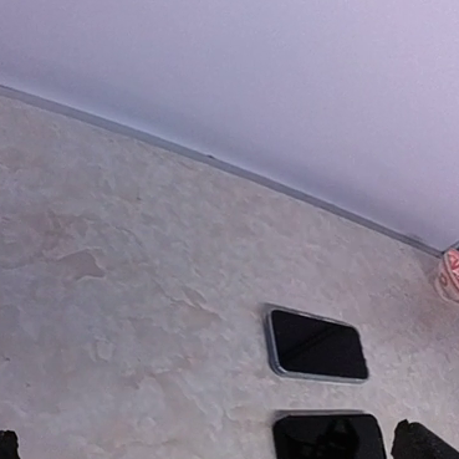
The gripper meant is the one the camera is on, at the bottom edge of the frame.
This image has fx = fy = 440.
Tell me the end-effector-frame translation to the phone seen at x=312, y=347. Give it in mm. right 120 millimeters; down 218 millimeters; forward 295 millimeters
